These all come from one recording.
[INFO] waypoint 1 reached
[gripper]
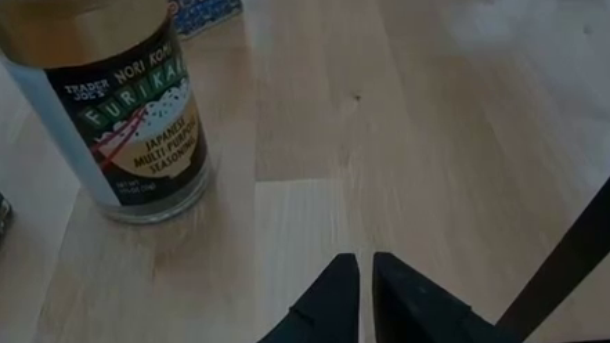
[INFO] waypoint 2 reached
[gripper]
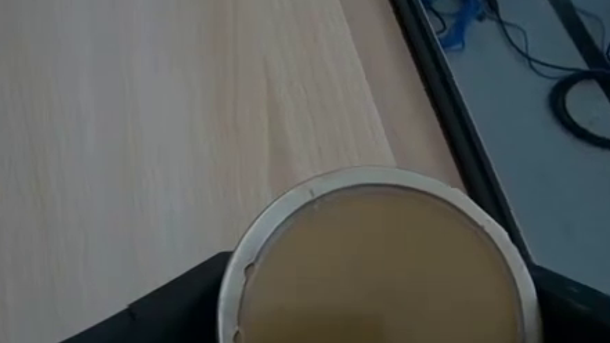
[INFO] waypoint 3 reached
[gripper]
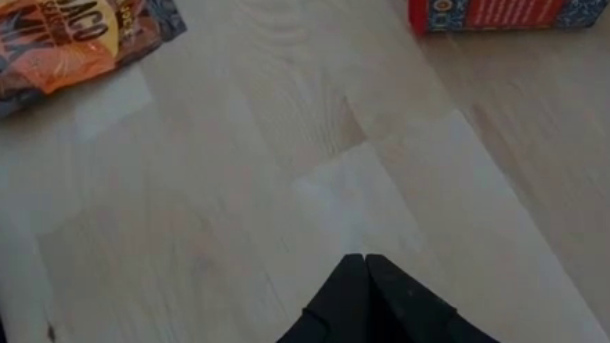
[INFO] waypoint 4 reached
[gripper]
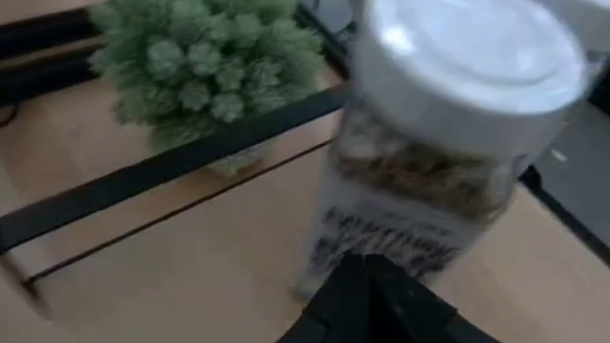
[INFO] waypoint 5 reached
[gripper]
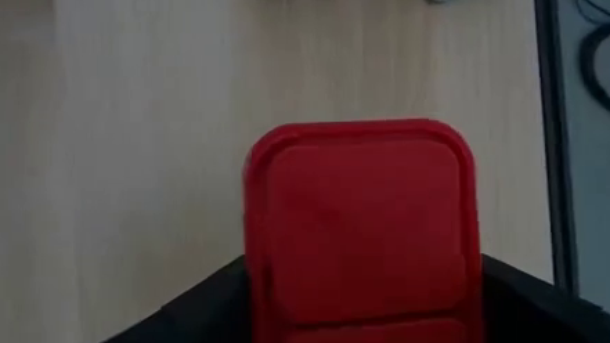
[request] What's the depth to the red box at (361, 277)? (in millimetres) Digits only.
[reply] 85
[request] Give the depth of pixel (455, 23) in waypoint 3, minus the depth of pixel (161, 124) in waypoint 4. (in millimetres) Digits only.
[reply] -92
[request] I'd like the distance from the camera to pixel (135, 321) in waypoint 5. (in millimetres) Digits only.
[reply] 169
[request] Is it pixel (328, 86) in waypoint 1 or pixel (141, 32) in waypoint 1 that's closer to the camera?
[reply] pixel (141, 32) in waypoint 1
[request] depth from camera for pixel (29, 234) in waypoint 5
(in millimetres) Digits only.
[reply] 297
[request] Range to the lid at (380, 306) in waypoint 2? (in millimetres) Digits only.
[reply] 83
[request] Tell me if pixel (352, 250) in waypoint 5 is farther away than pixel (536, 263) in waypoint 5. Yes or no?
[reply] No.
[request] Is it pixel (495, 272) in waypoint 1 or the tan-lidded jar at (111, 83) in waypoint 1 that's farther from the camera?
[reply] pixel (495, 272) in waypoint 1
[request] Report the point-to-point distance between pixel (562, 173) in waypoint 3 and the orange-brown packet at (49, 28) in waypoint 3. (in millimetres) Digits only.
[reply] 268
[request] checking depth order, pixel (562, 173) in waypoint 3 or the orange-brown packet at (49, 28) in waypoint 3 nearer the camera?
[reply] pixel (562, 173) in waypoint 3
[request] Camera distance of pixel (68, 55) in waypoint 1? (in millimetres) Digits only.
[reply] 148
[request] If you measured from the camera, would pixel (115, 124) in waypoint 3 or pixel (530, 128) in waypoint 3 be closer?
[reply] pixel (530, 128) in waypoint 3
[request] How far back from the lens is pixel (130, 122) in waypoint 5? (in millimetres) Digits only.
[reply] 173
